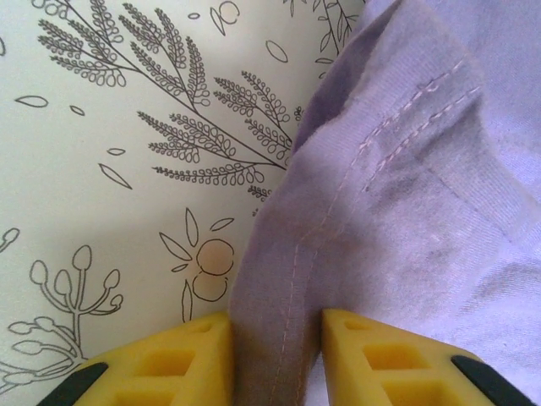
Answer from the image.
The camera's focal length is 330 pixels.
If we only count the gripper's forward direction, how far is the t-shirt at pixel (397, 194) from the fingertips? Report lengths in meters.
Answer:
0.009 meters
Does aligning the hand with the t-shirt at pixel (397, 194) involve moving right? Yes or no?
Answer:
yes
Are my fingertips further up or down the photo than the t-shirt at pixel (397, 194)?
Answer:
down
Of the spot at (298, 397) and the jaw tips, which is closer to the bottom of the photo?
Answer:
the spot at (298, 397)
